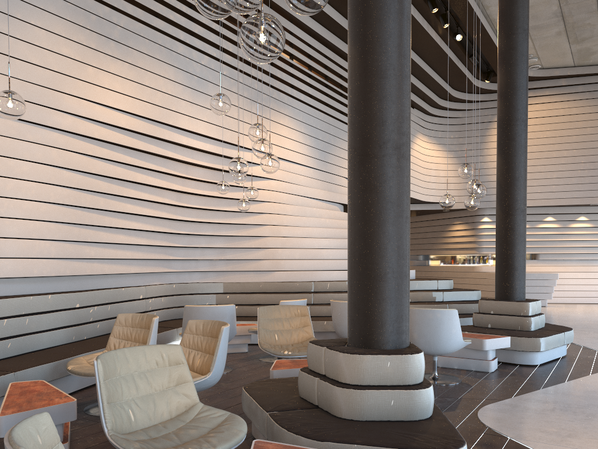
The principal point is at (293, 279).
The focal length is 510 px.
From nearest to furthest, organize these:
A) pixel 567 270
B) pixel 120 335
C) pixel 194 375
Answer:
pixel 194 375, pixel 120 335, pixel 567 270

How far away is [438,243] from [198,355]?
530 inches

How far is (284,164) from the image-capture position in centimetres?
836

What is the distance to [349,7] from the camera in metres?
3.05

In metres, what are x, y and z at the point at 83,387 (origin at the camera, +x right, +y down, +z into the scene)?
(-2.04, 1.05, 5.03)

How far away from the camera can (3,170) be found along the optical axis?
4574 millimetres

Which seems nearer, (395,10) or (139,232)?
(395,10)

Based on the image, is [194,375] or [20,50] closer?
[194,375]

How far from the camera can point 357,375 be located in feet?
9.26

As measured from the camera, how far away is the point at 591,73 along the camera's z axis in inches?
511

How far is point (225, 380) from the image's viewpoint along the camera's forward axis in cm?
531

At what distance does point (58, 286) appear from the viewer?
539cm

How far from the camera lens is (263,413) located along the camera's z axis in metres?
3.04

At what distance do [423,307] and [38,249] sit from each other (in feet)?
18.3

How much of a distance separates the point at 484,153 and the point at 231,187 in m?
9.28

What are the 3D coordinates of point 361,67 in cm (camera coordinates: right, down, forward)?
(39, -123, 297)

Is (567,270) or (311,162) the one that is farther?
(567,270)

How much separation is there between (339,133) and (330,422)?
800 cm

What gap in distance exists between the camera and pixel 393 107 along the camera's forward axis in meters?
2.94

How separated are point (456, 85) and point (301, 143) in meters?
6.72

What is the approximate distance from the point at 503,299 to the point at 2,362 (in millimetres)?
5767

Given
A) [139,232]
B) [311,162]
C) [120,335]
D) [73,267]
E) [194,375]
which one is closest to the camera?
[194,375]

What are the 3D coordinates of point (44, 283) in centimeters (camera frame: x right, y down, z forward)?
(-251, 3, 519)
